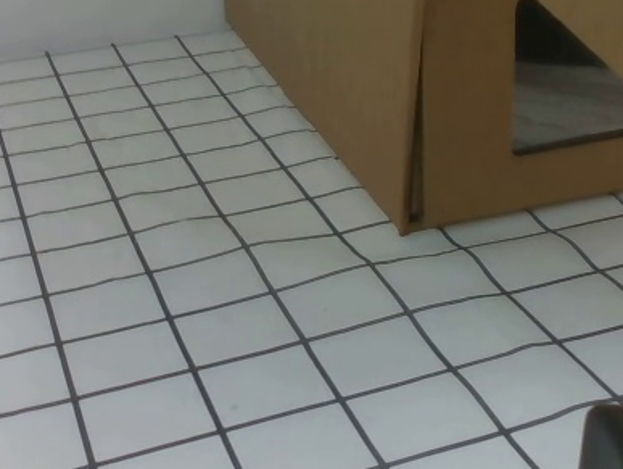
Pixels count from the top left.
pixel (570, 255) depth estimate (cm) = 47.8
deeper of pixel (501, 352) and pixel (24, 207) = pixel (24, 207)
direct distance pixel (570, 255)–pixel (24, 207) (cm) = 28.4
pixel (94, 419) depth (cm) = 37.4
greater camera distance (pixel (301, 173), pixel (506, 298)) = pixel (301, 173)
